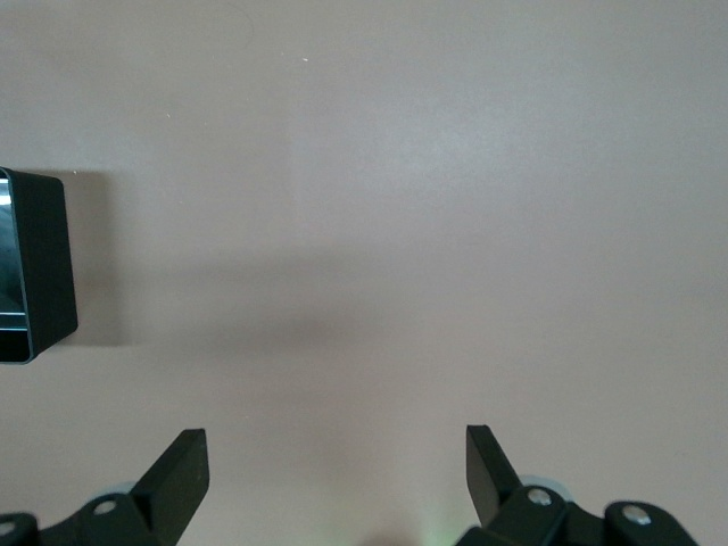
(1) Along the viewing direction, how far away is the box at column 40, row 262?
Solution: 21.8 in
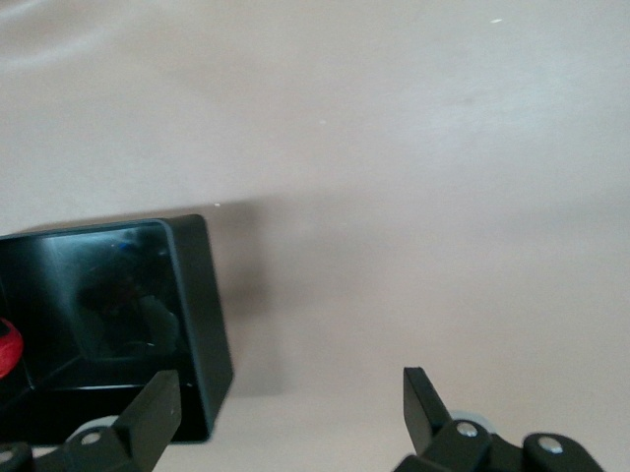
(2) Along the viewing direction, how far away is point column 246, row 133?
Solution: 16.8 in
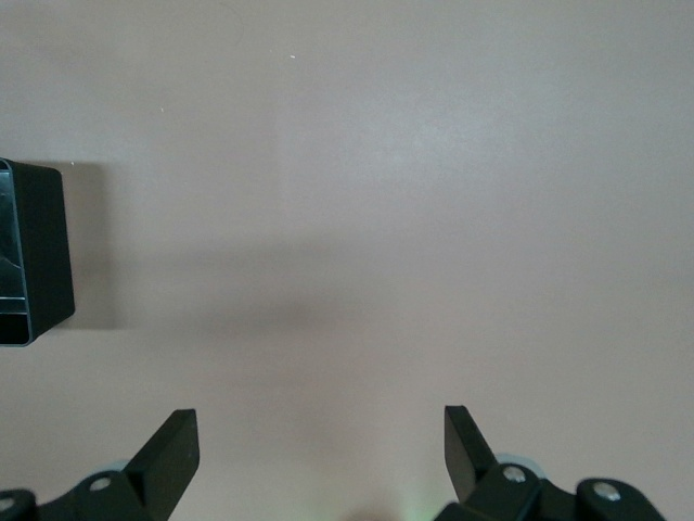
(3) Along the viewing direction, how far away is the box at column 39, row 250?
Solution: 21.9 in
